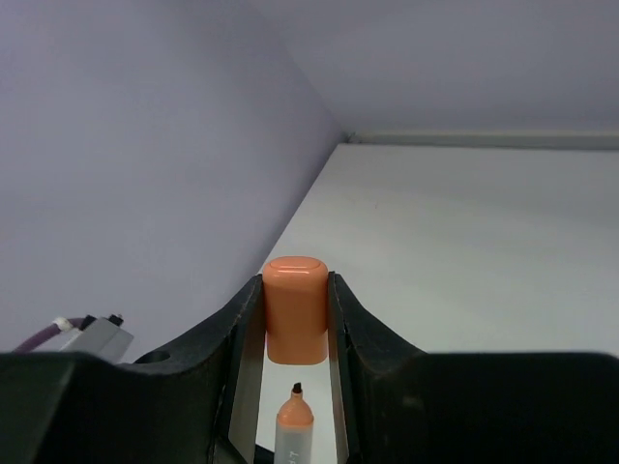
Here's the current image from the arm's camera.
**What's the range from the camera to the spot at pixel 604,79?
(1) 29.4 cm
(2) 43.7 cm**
2

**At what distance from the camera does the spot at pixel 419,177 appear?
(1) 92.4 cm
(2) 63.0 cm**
2

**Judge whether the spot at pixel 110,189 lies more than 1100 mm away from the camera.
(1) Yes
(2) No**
2

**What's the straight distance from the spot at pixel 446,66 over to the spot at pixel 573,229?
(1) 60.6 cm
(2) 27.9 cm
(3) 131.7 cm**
2

